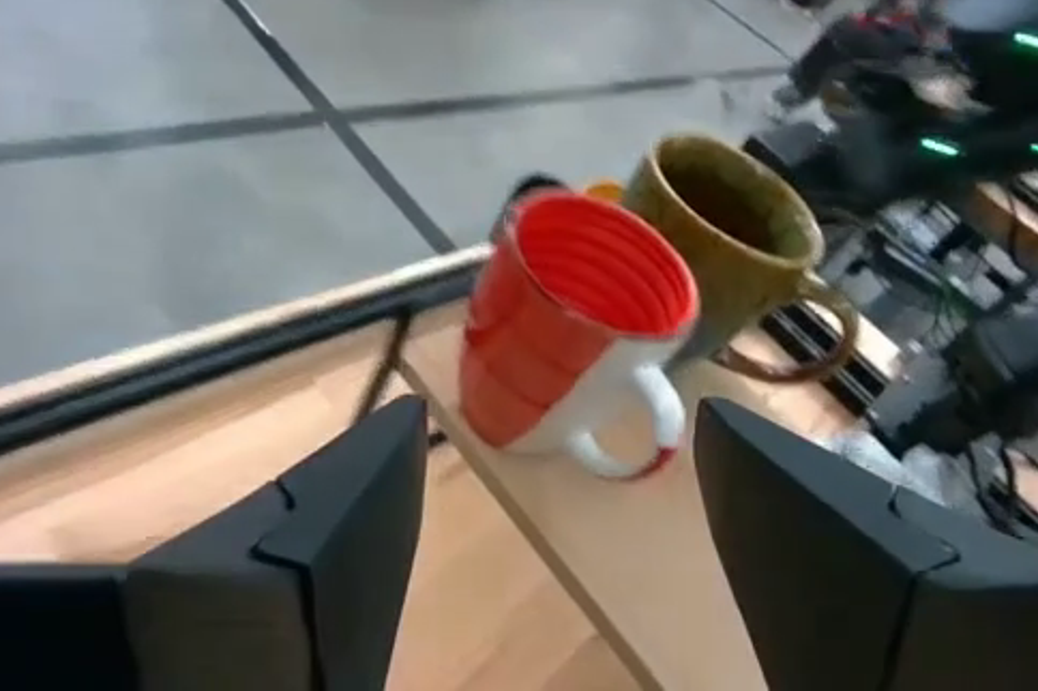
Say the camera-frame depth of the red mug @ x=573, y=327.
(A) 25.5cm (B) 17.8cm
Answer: A
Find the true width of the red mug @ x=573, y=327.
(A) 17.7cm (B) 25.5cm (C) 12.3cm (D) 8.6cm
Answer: D
